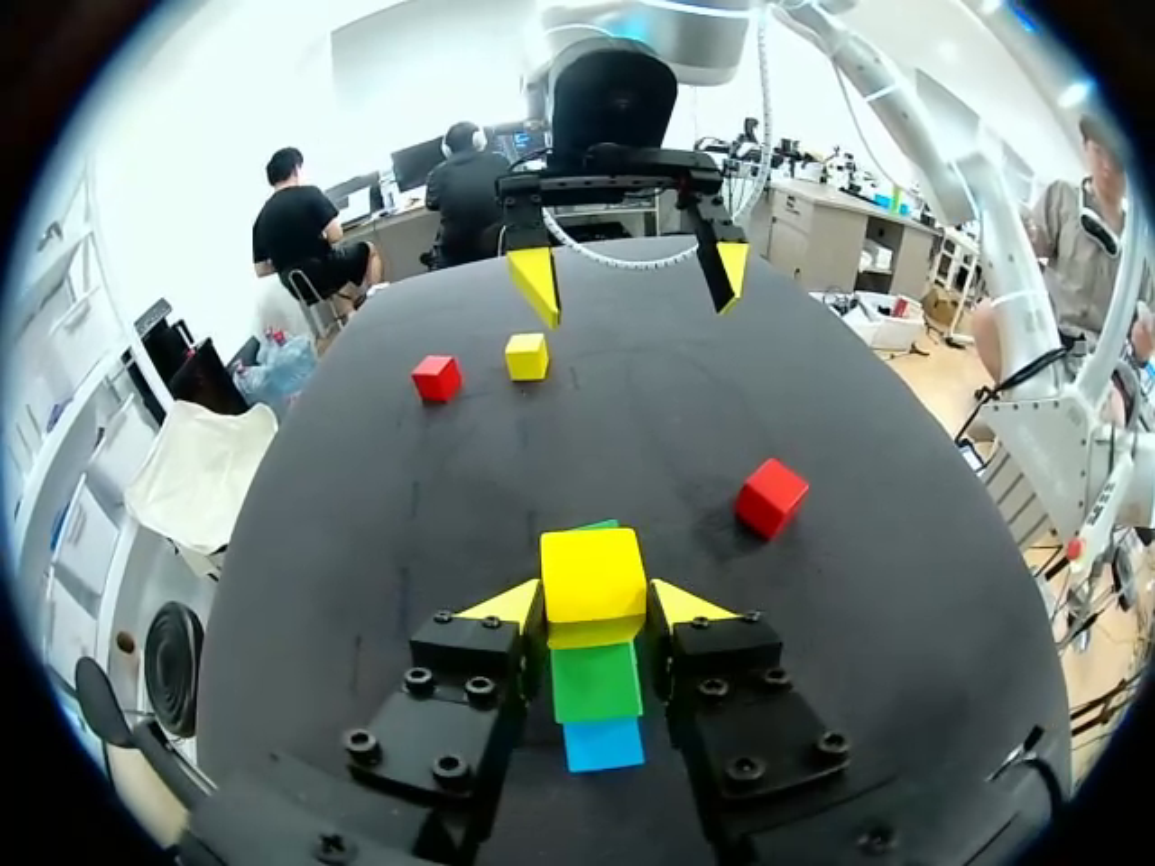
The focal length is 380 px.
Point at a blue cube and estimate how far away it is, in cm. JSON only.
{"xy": [607, 744], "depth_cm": 11.6}
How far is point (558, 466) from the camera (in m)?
0.262
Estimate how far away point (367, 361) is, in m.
0.396
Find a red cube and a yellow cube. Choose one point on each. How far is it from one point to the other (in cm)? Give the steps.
Red cube: pixel (771, 495), depth ≈ 19.4 cm
Yellow cube: pixel (527, 352), depth ≈ 31.2 cm
Gap across the image ≈ 18.7 cm
Depth gap = 31.2 - 19.4 = 11.8 cm
Total distance = sqrt(gap across the image^2 + depth gap^2) = sqrt(18.7^2 + 11.8^2) = 22.1 cm
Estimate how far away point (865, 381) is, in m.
0.305
